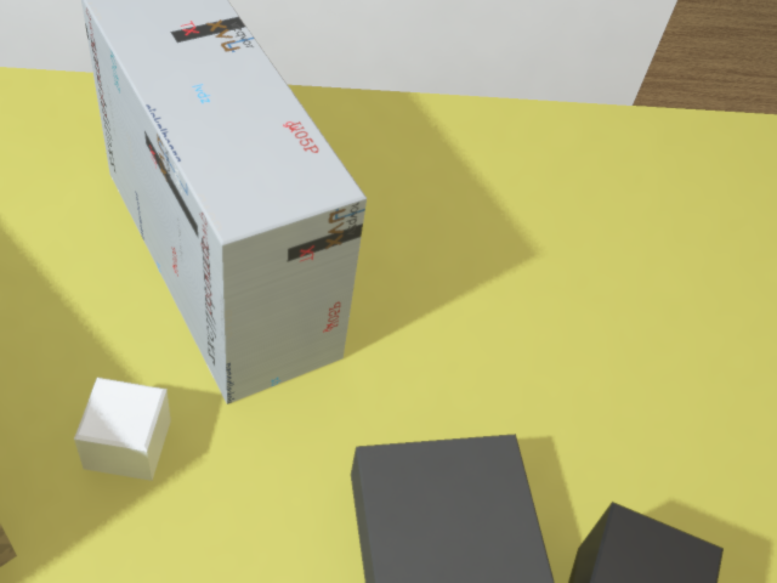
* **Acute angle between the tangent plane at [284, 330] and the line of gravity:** 0°
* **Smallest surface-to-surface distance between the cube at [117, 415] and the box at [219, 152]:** 0.02 meters
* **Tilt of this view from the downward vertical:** 38°
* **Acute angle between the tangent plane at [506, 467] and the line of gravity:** 90°
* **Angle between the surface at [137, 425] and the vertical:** 90°
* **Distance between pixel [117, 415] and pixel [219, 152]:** 0.10 meters
